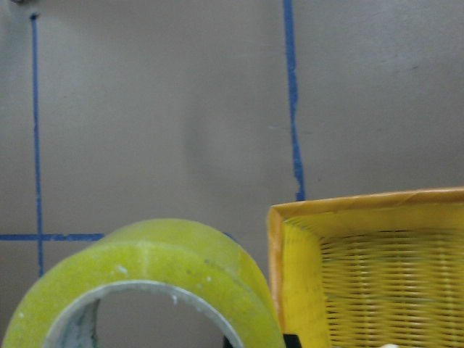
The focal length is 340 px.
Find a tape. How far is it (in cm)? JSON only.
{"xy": [183, 259], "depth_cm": 10.8}
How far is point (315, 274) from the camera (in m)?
0.322
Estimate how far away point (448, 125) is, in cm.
30.3
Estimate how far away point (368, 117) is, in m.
0.332
